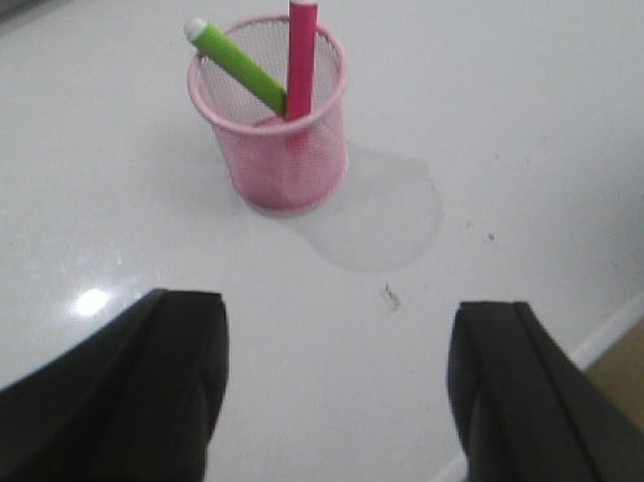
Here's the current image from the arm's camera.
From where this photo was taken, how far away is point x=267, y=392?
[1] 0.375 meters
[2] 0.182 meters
[1] 0.375 meters
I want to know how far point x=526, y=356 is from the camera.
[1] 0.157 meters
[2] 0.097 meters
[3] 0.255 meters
[2] 0.097 meters
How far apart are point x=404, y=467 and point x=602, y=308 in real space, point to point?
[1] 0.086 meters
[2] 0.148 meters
[2] 0.148 meters
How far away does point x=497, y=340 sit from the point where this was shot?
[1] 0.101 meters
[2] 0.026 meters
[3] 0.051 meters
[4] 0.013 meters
[1] 0.101 meters
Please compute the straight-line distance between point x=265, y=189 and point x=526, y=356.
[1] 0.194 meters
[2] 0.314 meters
[2] 0.314 meters
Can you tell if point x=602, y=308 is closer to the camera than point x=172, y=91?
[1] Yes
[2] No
[1] Yes
